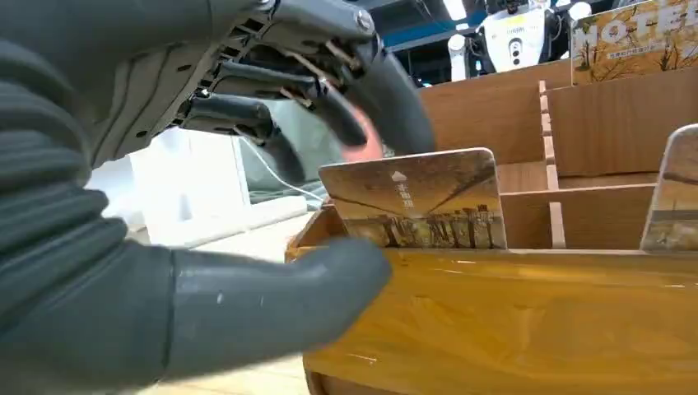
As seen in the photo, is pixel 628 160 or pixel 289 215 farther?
pixel 289 215

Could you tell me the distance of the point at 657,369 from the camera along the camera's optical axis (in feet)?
0.32

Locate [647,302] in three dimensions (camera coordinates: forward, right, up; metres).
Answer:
(0.096, 0.079, -0.027)

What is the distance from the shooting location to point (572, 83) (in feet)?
0.68

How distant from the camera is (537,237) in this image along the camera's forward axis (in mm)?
133

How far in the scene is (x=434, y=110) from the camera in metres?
0.28

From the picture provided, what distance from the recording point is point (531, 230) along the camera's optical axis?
0.439ft

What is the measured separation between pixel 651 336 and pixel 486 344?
0.148ft

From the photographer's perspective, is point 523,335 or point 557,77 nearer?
point 523,335

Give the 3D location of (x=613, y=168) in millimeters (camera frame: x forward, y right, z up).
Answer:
(208, 151, 21)

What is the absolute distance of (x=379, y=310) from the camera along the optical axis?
0.14 m

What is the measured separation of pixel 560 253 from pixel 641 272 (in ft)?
0.07

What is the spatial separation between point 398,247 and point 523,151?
175 millimetres

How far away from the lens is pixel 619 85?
195 mm

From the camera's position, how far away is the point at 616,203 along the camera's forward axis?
0.394 feet

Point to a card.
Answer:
[420,201]

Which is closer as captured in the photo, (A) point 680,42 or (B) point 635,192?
(B) point 635,192

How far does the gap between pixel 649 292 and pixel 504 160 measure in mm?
185
